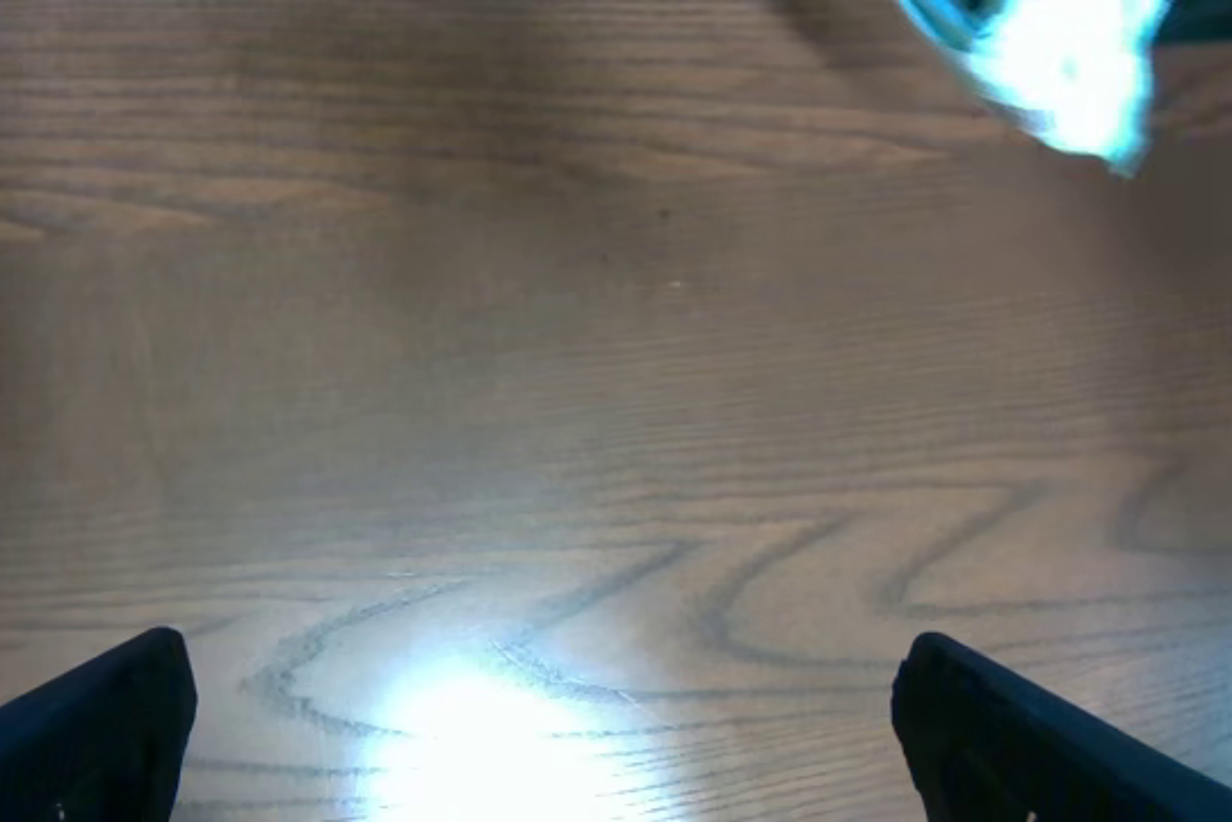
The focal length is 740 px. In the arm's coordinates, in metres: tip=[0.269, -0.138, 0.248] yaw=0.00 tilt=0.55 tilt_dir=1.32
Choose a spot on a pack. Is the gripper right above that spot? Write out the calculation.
Pack: at (1050, 55)
Where the gripper would land: (453, 523)
Offset right in the picture ≈ 0.155 m
Offset up in the picture ≈ 0.143 m
Picture right, in the arm's axes = (cos(yaw), sin(yaw)) = (cos(0.00), sin(0.00)) = (1.000, 0.000)
Picture up, in the arm's axes = (-sin(yaw), cos(yaw)) = (0.000, 1.000)
Move = offset right × picture right + offset up × picture up = 0.155 × (1.000, 0.000) + 0.143 × (0.000, 1.000) = (0.155, 0.143) m
Goal = tip + move = (0.269, -0.138) + (0.155, 0.143) = (0.424, 0.005) m
Length of the move = √(0.155² + 0.143²) = 0.211 m
Lined up (within 0.02 m)? 0.211 ≥ 0.02, so no
